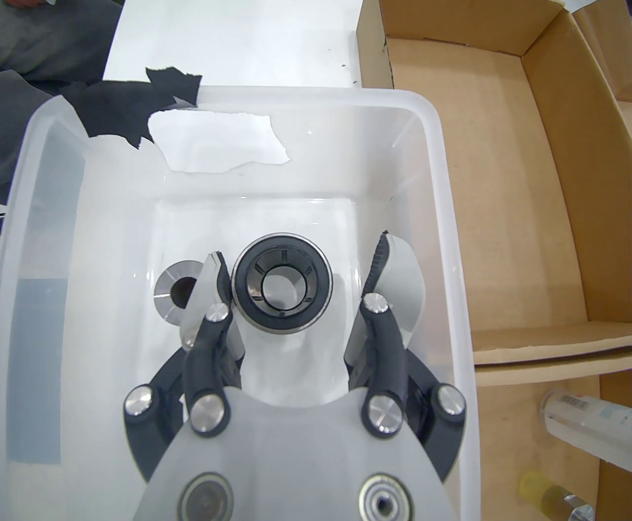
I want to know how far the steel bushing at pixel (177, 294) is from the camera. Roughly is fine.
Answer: 0.14 metres
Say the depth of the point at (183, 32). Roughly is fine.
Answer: 0.24 metres
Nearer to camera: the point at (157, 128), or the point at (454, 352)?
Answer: the point at (454, 352)
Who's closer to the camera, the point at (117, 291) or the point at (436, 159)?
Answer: the point at (436, 159)
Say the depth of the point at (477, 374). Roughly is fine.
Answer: 0.12 metres
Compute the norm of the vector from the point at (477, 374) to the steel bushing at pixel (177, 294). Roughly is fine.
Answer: 0.17 metres
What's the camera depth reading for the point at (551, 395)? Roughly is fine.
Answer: 0.17 metres
